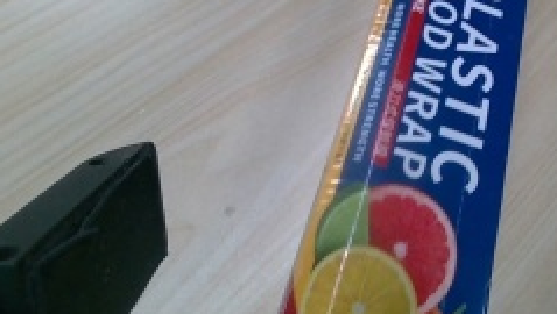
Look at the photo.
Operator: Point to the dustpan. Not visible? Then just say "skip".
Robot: skip
Operator: Find the box and give the pixel. Not visible? Then just say "skip".
Robot: x=441, y=119
